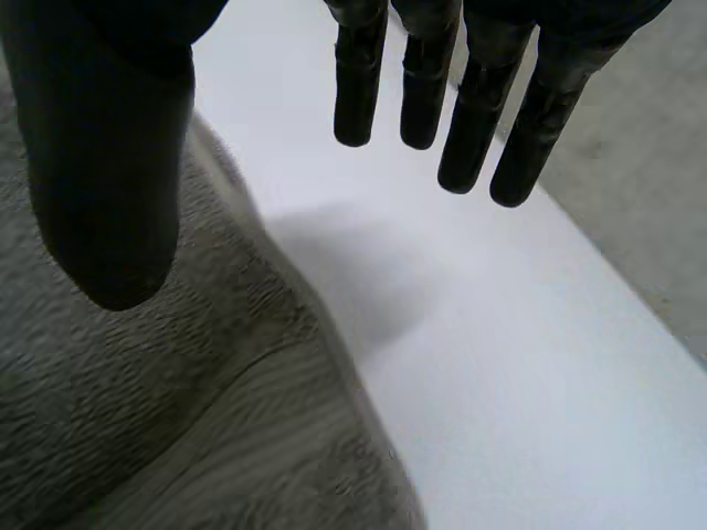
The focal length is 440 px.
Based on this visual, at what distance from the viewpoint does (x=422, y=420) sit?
255 millimetres

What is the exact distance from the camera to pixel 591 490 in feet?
0.937

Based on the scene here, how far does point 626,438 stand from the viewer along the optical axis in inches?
13.23

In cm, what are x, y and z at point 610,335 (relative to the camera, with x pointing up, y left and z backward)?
(-7.2, -25.3, -41.9)

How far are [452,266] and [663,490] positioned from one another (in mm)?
229

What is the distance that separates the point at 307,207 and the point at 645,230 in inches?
16.64

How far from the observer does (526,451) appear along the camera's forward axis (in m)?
0.278

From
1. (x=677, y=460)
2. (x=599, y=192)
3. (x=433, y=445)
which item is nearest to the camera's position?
(x=433, y=445)

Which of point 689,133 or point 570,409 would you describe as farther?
point 689,133

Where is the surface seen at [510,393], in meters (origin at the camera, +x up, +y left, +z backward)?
(-0.092, -0.112, -0.302)

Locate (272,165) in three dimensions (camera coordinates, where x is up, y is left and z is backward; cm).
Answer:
(6.5, 5.2, -29.2)

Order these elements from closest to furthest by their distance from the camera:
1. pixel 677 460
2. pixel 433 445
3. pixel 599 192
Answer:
pixel 433 445, pixel 677 460, pixel 599 192

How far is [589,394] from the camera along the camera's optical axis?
34.3 centimetres

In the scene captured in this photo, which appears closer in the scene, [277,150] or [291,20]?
[277,150]

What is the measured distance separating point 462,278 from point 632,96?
32.4cm

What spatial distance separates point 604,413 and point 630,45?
388 millimetres

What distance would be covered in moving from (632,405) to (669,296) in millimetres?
204

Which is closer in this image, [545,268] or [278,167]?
[278,167]

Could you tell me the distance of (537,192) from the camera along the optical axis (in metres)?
0.523

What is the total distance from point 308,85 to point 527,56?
0.321 meters

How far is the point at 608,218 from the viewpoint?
519 mm

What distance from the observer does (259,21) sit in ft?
1.248

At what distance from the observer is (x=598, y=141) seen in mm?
507
